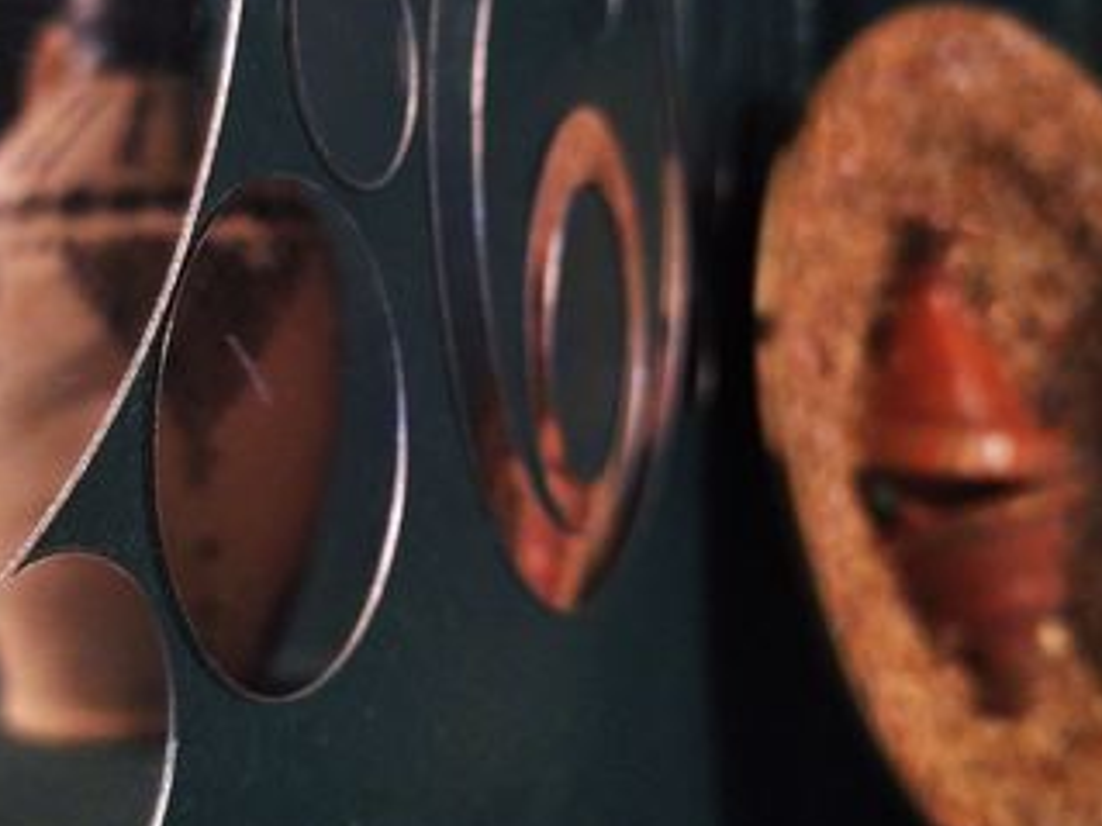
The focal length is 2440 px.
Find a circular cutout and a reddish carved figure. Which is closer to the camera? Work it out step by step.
Circular cutout: pixel (278, 437), depth ≈ 47.8 cm
Reddish carved figure: pixel (965, 482), depth ≈ 74.0 cm
Depths: 47.8 < 74.0
Closer: circular cutout
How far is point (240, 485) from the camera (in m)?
0.47
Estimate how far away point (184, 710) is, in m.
0.47
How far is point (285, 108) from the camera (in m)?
0.49
